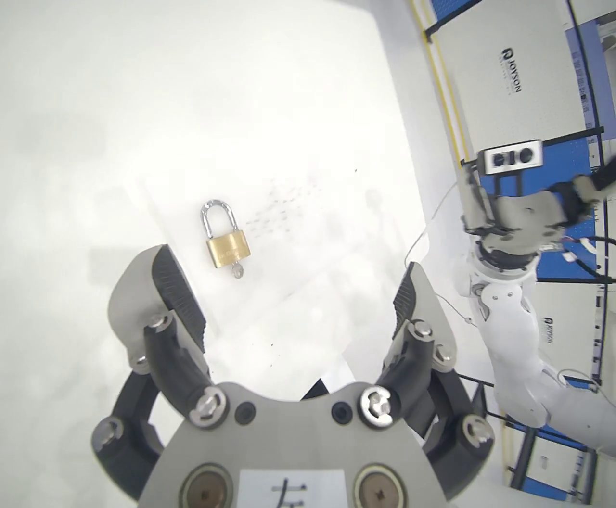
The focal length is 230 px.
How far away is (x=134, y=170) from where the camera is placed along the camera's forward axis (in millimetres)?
220

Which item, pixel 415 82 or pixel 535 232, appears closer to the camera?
pixel 535 232

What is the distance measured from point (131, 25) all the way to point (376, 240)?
46.6 cm

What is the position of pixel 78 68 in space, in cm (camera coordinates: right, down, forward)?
(-20.5, -17.1, 18.9)

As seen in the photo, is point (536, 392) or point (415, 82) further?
point (415, 82)

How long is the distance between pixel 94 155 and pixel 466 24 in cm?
313.1

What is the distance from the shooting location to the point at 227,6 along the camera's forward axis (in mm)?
275

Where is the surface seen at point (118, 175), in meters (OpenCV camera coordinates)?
(-0.174, -0.075, 0.213)

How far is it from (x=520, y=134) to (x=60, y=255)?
313.2cm

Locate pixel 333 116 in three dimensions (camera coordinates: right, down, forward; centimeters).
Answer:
(5.9, -23.6, 39.1)

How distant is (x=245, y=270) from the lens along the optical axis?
29.3 cm

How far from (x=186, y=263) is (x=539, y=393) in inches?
23.95

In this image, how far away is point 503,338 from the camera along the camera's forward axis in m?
0.354

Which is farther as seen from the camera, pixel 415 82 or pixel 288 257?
pixel 415 82

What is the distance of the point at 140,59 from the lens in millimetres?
220

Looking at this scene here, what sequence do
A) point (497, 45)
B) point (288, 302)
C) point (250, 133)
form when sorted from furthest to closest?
point (497, 45), point (288, 302), point (250, 133)

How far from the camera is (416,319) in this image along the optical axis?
0.300 feet

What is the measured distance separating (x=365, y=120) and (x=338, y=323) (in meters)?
0.389

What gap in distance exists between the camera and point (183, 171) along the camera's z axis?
24.8 centimetres

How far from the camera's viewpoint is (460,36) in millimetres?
1955

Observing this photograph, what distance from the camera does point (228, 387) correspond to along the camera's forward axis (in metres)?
0.064

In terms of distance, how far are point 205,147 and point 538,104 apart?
2940mm

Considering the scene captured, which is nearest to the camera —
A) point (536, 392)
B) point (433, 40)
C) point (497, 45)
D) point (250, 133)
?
point (250, 133)
